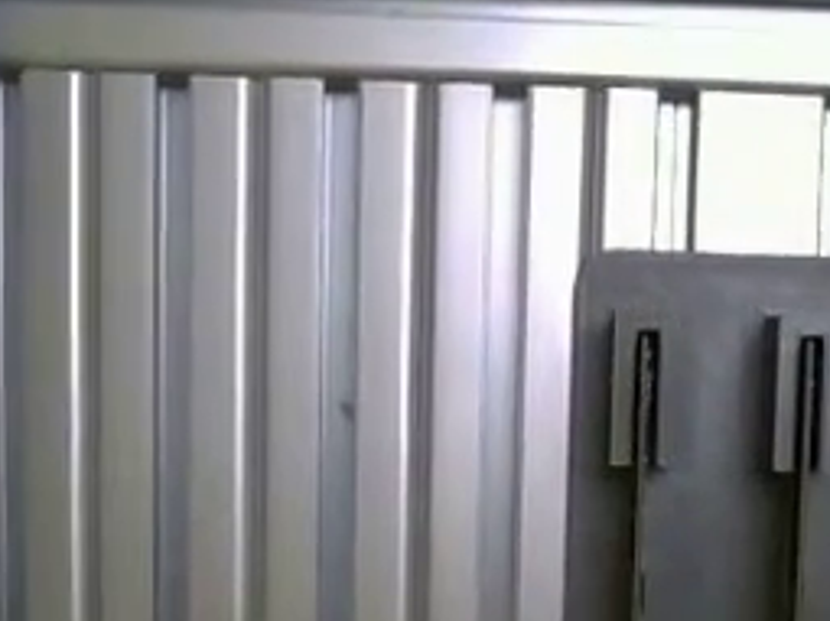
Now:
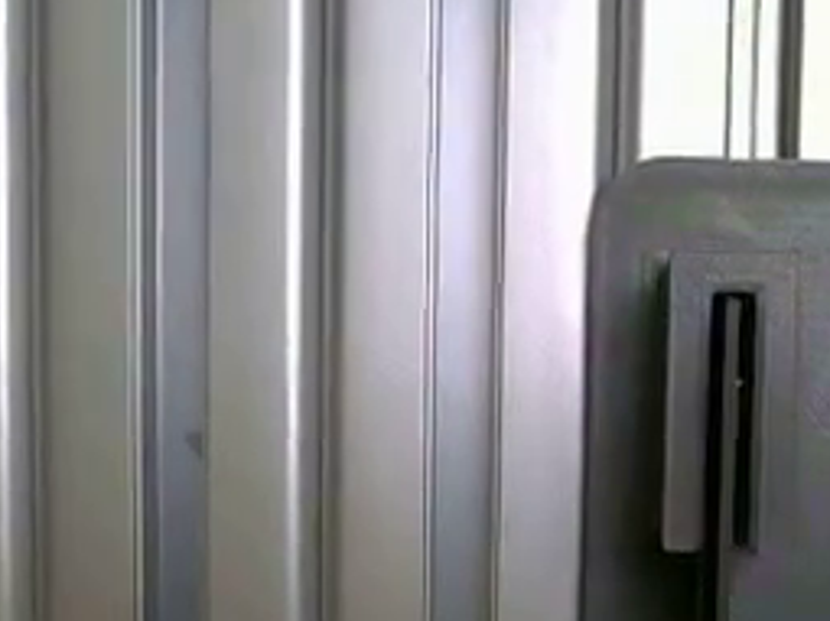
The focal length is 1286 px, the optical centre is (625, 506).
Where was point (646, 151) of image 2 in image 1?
[606, 245]
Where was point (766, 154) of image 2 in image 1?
[676, 248]
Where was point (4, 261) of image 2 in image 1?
[241, 305]
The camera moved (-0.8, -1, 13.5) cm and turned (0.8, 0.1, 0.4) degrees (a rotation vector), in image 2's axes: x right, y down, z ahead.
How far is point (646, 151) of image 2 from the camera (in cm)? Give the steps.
Same point in image 1: (606, 245)
Lens distortion: small
With the camera's turn undone = (606, 245) rotated by (-0.8, -0.1, -0.4) degrees = (602, 264)
Shift in y = 264 − 151 = 113 px
Pixels from centre = 264 − 506 = -242 px
Depth = (focal length × move down − pixels from centre × move ahead) / shift = (1286 × (-1) − (-242) × 13.5) / 113 = (-1286 − (-3267)) / 113 = 1981 / 113 = 17.5 cm
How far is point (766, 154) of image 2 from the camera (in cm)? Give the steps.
Same point in image 1: (676, 248)
Lens distortion: small
With the camera's turn undone = (676, 248) rotated by (-0.8, -0.1, -0.4) degrees = (672, 266)
Shift in y = 266 − 154 = 112 px
Pixels from centre = 266 − 506 = -240 px
Depth = (focal length × move down − pixels from centre × move ahead) / shift = (1286 × (-1) − (-240) × 13.5) / 112 = (-1286 − (-3240)) / 112 = 1954 / 112 = 17.4 cm
